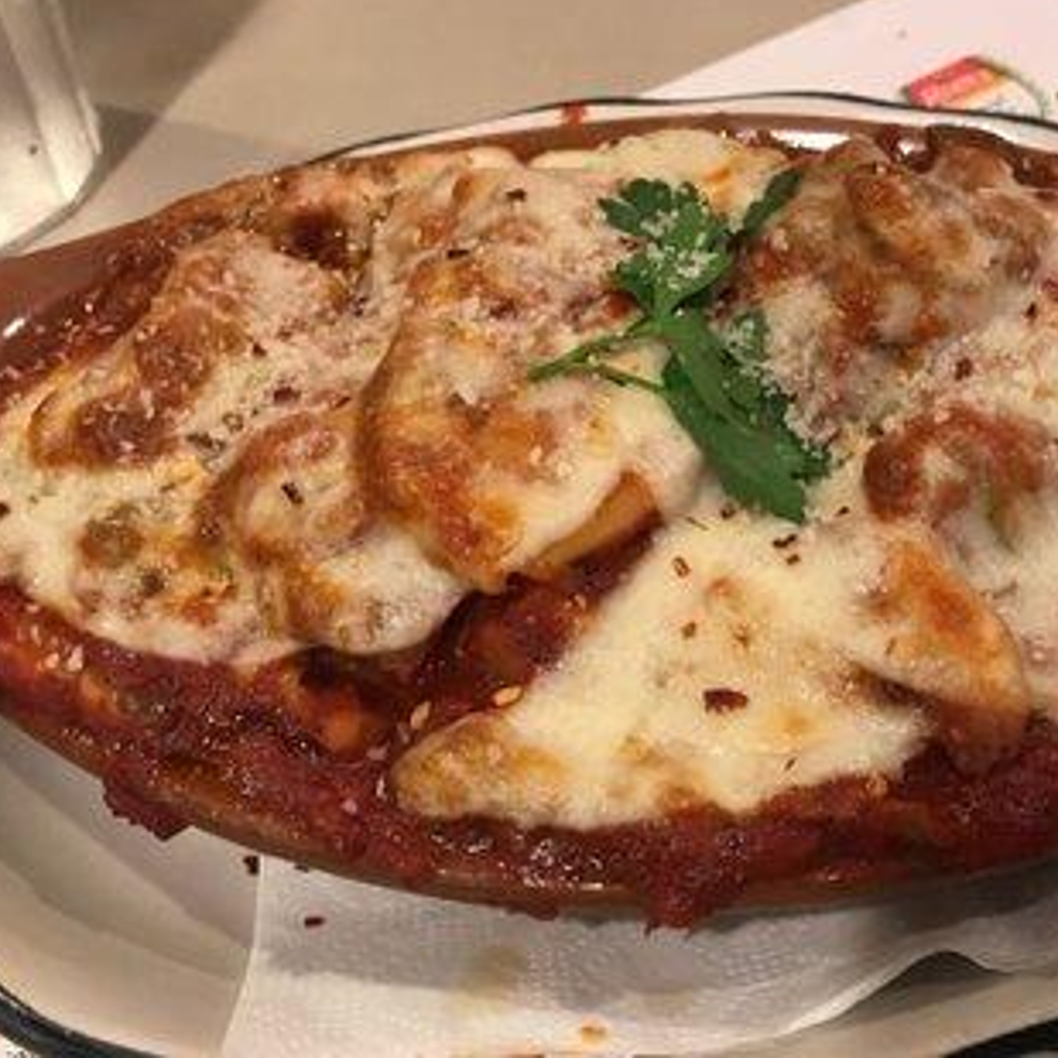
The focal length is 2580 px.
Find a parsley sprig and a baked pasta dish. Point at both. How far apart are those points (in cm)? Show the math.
Parsley sprig: pixel (700, 344), depth ≈ 36.3 cm
Baked pasta dish: pixel (700, 511), depth ≈ 35.8 cm
Offset across the image ≈ 2.3 cm
Depth offset = 36.3 - 35.8 = 0.5 cm
Total distance = √(offset across the image² + depth offset²) = √(2.3² + 0.5²) = 2.4 cm
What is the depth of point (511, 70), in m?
0.581
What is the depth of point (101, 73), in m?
0.587
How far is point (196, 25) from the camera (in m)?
0.605
